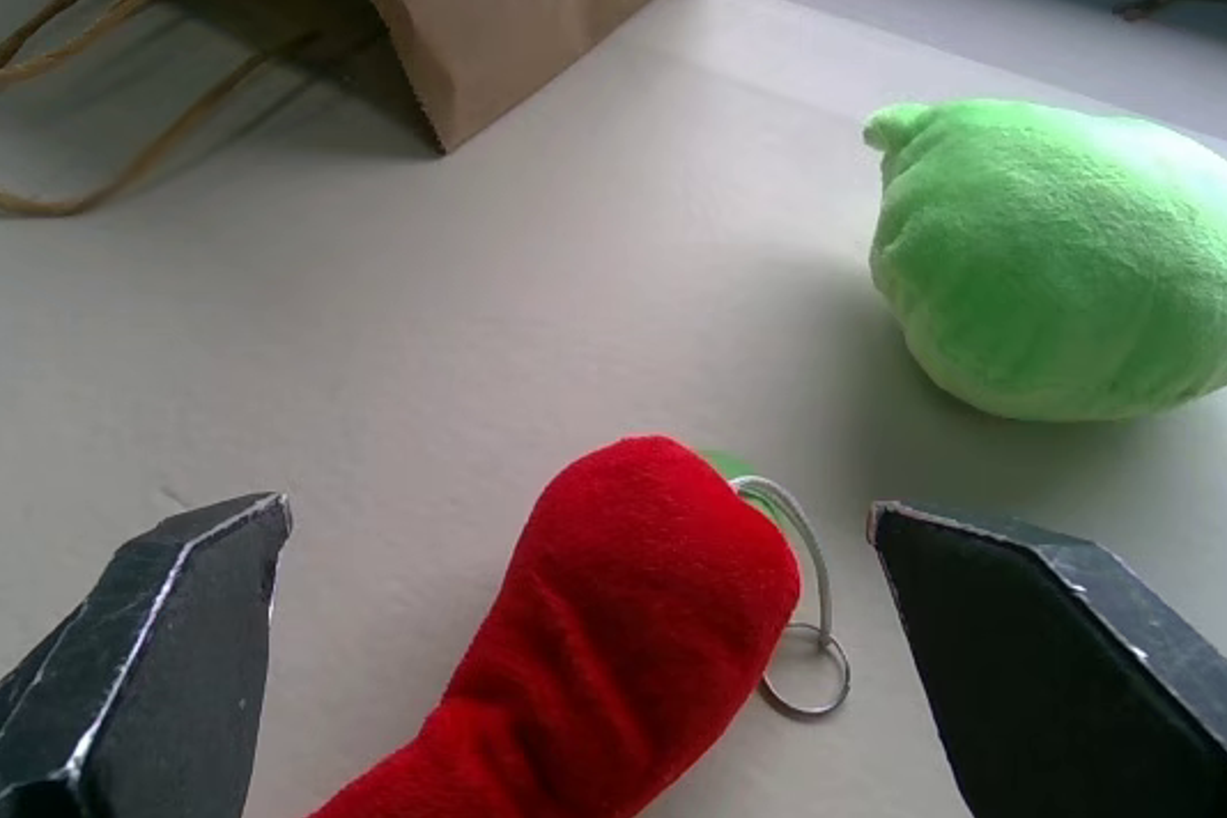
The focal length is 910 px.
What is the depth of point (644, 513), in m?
0.14
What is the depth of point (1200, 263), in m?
0.17
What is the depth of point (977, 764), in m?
0.08
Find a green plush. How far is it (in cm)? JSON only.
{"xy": [1067, 256], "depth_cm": 17.4}
